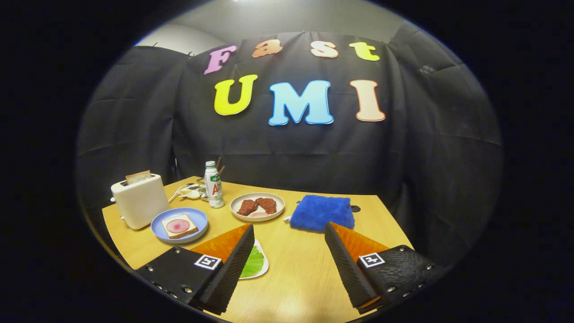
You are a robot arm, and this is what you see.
* **distance camera to pixel (368, 105):** 0.554 m
* **farther item, pixel (380, 120) vs pixel (206, 130):** pixel (206, 130)
* **pixel (244, 109) range from camera:** 0.688 m
* **pixel (240, 102) camera range:** 0.687 m
* **pixel (259, 174) depth from viewpoint:** 0.720 m
